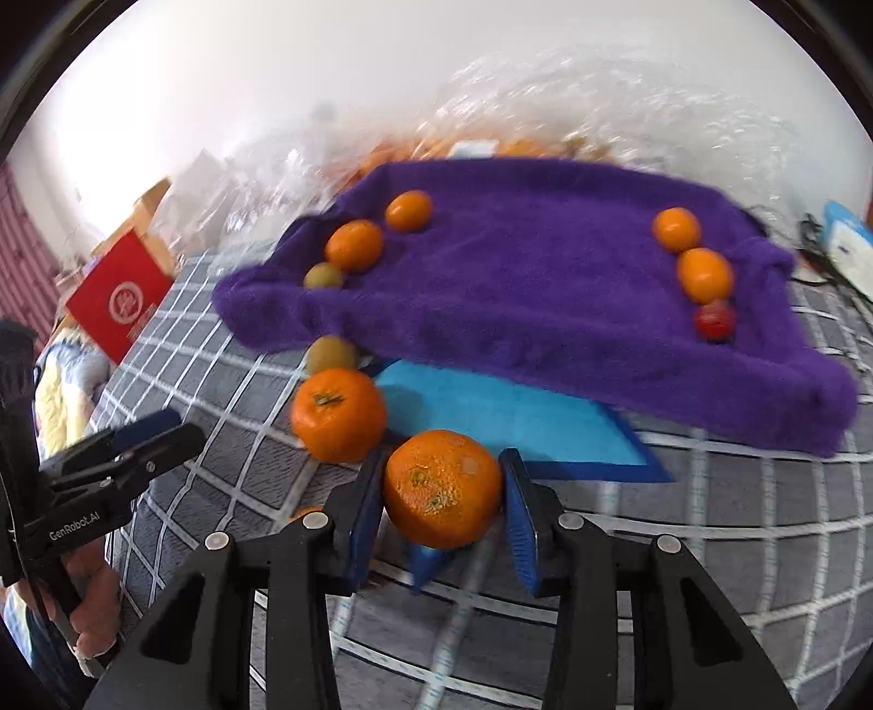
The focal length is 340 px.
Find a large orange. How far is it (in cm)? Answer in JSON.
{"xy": [442, 496], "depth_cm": 9.4}
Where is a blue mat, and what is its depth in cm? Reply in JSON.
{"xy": [508, 418], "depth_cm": 14.2}
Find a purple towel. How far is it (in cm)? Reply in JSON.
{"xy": [546, 284], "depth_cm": 18.2}
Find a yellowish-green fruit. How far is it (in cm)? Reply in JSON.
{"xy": [330, 354], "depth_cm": 15.9}
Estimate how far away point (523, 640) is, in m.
0.085
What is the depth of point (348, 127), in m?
0.403
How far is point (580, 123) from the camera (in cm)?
26.7
